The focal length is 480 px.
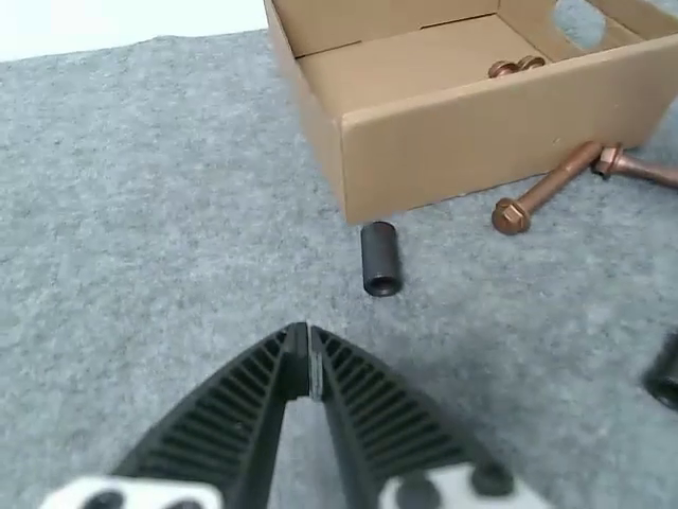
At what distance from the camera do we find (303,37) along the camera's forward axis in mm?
366

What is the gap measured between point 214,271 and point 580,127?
20.8 cm

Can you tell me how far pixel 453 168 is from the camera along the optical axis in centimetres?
25.2

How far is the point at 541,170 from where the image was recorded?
27.3 cm

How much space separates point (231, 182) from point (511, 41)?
9.46 inches

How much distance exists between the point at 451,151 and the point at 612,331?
4.38 inches

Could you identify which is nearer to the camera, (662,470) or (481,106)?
(662,470)

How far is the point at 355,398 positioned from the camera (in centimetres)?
10.3

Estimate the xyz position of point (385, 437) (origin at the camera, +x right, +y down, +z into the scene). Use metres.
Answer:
(0.009, 0.034, 0.089)

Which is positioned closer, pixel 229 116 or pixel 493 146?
pixel 493 146

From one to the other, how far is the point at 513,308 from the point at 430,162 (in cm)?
8.2

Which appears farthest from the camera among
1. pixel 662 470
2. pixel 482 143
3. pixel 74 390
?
pixel 482 143

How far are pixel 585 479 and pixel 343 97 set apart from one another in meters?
0.269

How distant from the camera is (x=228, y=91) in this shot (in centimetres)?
36.1

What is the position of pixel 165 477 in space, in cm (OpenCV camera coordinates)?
(-2.8, 3.6, 7.7)

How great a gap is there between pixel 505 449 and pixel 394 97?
9.42 inches

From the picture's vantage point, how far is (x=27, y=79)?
1.313ft

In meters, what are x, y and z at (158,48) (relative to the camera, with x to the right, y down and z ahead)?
(-0.155, -0.179, 0.416)

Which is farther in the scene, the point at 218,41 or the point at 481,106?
the point at 218,41

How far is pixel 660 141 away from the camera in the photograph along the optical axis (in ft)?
0.951

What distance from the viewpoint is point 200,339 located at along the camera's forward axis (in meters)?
0.224

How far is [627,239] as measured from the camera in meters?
0.243

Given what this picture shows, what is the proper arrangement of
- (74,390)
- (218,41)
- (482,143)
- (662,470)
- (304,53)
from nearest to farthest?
(662,470) < (74,390) < (482,143) < (304,53) < (218,41)
